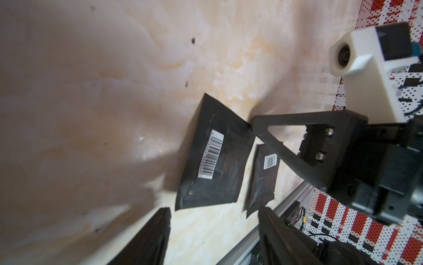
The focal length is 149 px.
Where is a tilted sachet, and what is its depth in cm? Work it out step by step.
Position in the image: (217, 160)
Edge pixels: (204, 206), (231, 109)
Size in the image = √((231 - 204)² + (206 - 109)²) = 101 px
Real size ≈ 8.5 cm
Depth = focal length × real size / size in the image = 149 × 8.5 / 101 = 12.5 cm
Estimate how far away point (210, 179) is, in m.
0.132
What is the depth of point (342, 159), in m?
0.117
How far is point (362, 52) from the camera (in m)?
0.130
